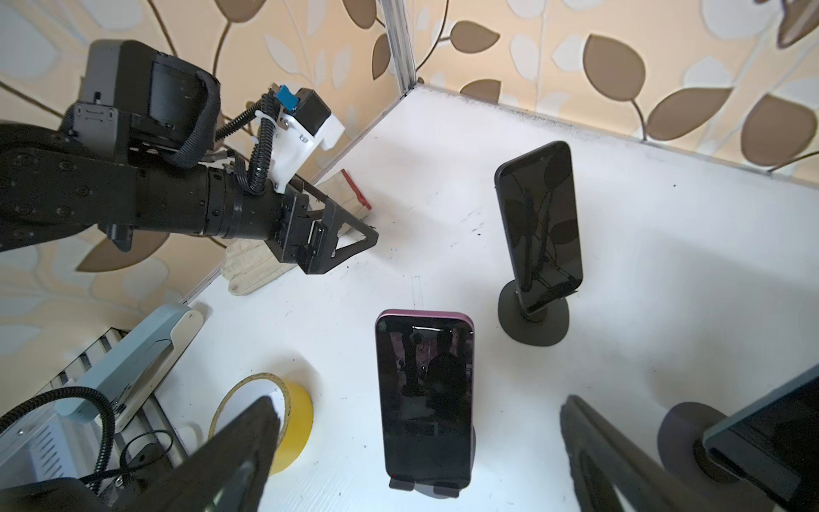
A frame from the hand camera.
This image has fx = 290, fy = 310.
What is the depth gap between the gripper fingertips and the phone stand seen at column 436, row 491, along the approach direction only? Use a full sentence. Only counting the approach direction, the phone stand seen at column 436, row 491 is forward of the fingertip plane by 2.6 inches.
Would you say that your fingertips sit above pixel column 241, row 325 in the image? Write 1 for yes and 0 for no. 0.
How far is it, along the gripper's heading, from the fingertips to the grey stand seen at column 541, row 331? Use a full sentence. The gripper's remaining advance to be level with the grey stand seen at column 541, row 331 is 7.9 inches.
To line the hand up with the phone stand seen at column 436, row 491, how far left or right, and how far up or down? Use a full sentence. For the TCP to aim directly at the phone stand seen at column 436, row 491, the required in-plane correction is 0.7 inches right and 7.1 inches down.
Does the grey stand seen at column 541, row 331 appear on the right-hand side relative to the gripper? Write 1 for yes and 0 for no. 1
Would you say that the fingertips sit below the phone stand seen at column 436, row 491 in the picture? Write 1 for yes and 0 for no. 0.
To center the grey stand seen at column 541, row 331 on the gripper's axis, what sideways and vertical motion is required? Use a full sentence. To center the grey stand seen at column 541, row 331 on the tool axis, the gripper moves 5.8 inches right and 5.5 inches down.
